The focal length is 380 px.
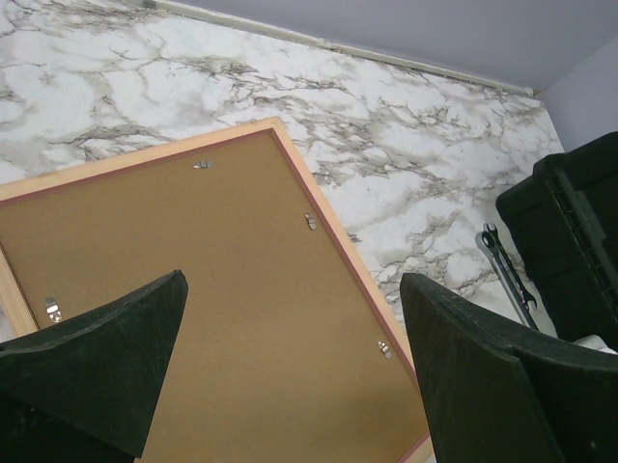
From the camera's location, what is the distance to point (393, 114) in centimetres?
61.3

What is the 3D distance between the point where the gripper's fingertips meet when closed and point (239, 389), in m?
0.26

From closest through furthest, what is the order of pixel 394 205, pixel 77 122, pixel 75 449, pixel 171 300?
pixel 75 449 < pixel 171 300 < pixel 77 122 < pixel 394 205

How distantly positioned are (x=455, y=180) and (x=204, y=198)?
0.41 meters

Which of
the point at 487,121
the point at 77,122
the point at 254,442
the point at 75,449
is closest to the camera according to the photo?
the point at 75,449

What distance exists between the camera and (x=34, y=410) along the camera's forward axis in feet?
0.22

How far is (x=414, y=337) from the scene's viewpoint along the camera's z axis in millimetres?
132

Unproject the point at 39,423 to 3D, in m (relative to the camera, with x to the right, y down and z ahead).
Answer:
(-0.050, 0.034, 0.069)

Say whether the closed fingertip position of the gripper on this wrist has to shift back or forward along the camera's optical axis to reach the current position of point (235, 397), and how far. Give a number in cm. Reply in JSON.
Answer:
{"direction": "forward", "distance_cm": 21.1}

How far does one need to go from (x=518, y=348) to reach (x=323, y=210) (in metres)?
0.40

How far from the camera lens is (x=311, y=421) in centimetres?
38.1

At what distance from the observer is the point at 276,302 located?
1.344 feet

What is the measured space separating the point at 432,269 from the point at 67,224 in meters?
0.44

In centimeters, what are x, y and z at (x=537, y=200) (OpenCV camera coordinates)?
(33.7, -5.4, 55.9)

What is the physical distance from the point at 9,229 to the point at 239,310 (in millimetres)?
222

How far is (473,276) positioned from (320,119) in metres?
0.32

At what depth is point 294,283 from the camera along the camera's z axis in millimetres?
426

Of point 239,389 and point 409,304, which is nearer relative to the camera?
point 409,304

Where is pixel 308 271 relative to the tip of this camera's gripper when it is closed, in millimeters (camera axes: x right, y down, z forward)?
(3, 22, 289)

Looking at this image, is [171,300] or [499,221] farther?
[499,221]

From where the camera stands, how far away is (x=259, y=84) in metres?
0.52

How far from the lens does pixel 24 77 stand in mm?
396

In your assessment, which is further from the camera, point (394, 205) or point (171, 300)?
point (394, 205)

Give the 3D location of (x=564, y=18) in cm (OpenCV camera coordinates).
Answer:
(45.1, -38.8, 66.8)

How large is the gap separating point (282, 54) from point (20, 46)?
0.32m

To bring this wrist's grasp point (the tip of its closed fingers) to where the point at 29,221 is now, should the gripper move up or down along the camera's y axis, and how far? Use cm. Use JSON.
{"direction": "up", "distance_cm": 3.2}

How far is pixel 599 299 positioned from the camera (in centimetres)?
50.0
